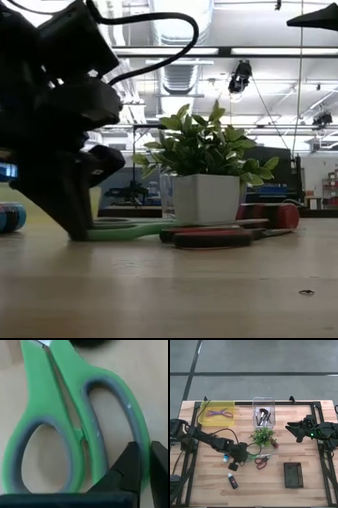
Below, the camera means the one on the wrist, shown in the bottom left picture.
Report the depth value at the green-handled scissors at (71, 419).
11.1cm
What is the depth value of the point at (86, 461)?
10.8cm
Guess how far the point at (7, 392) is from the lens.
12.1cm
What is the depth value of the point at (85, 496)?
3.6cm
